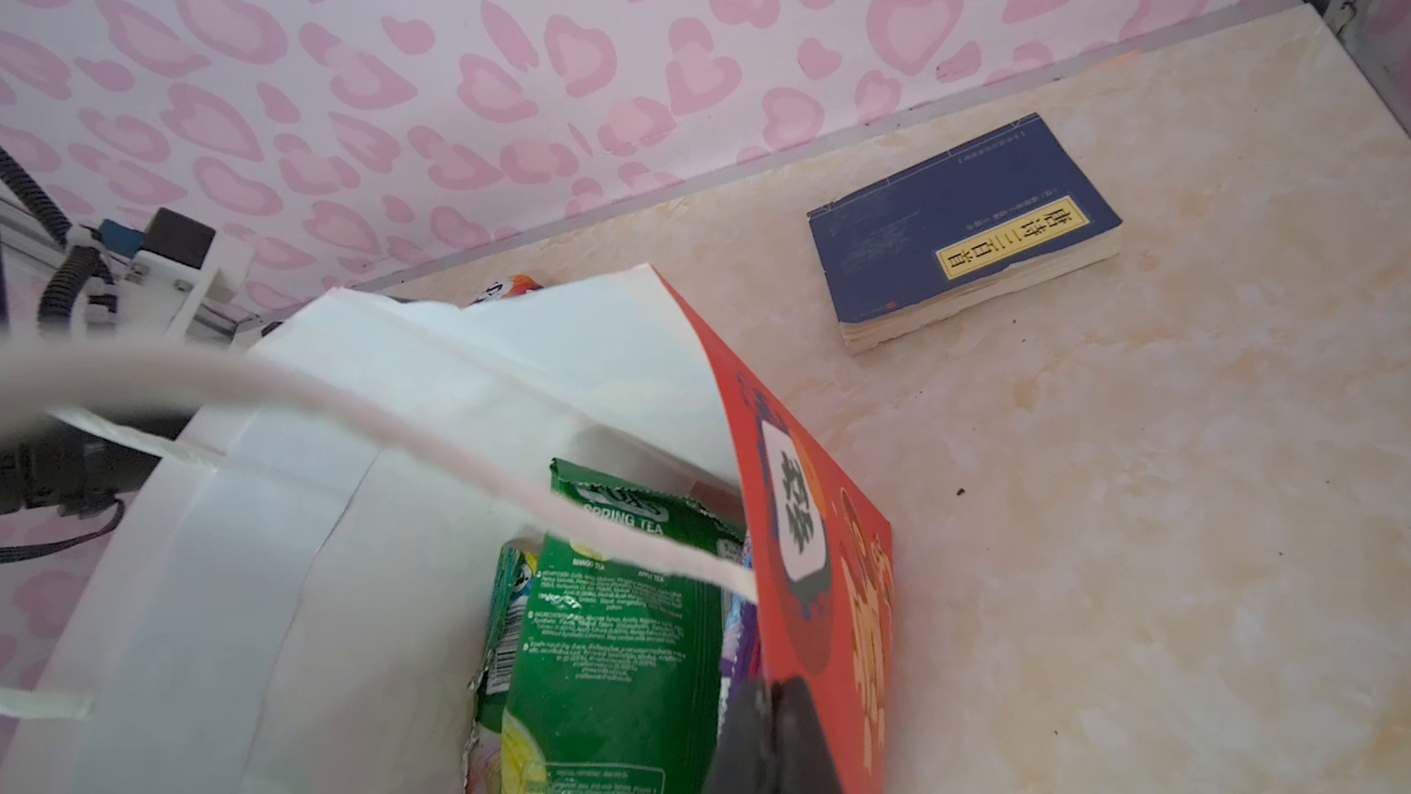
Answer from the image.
[INFO] the dark blue softcover book camera depth: 0.41 meters
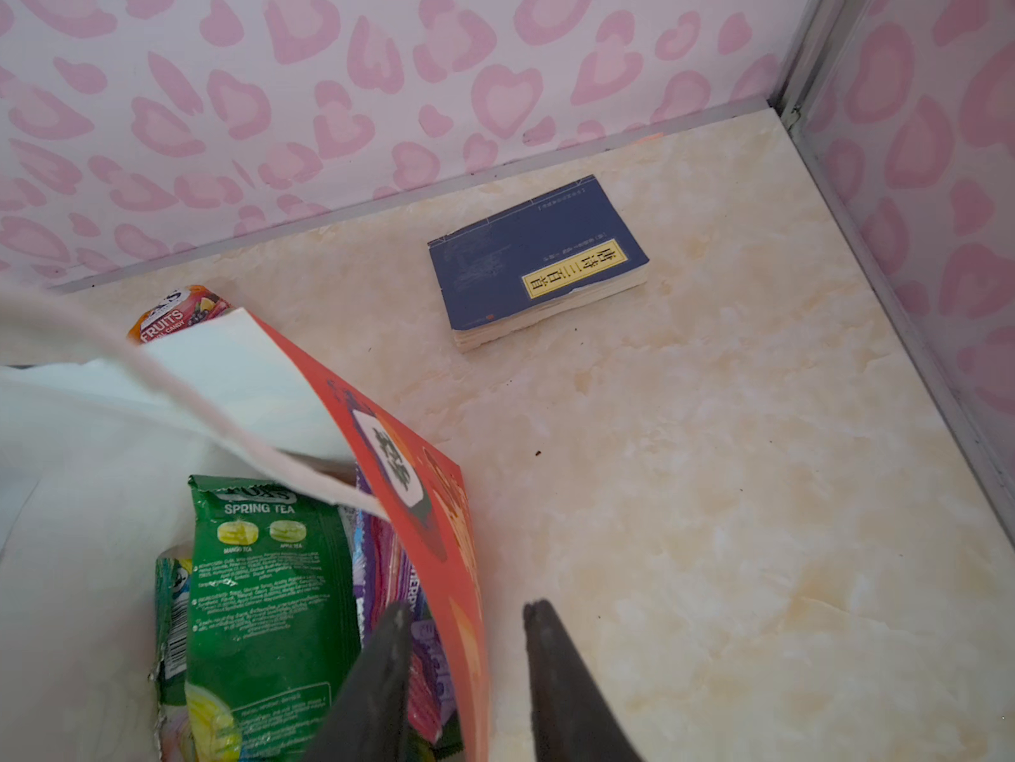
[INFO] the dark blue softcover book camera depth: 0.41 meters
